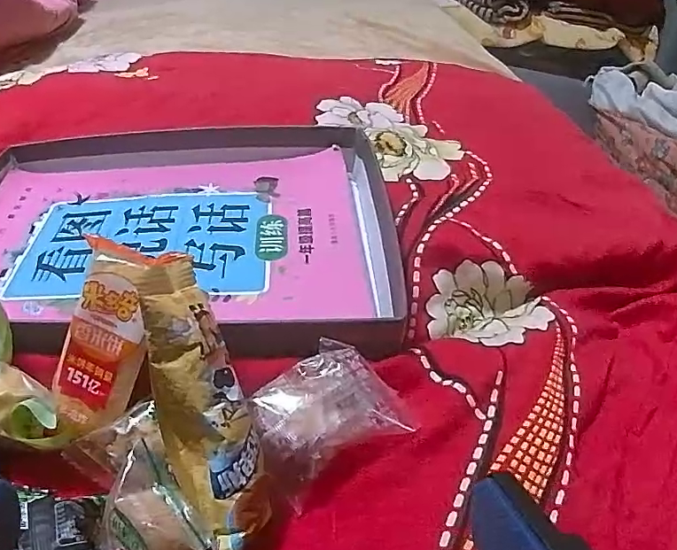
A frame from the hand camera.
For point (444, 268) and point (19, 433), which is farther from the camera? My answer is point (444, 268).
Does the gap between the lens and point (655, 78) exceed 90 cm? Yes
Need depth of point (317, 463) from the camera. Give it in centimetres. Depth: 19.6 cm.
What is the depth value of point (604, 123)? Give it in centimetres. Point (604, 123) sits about 137.7 cm away.
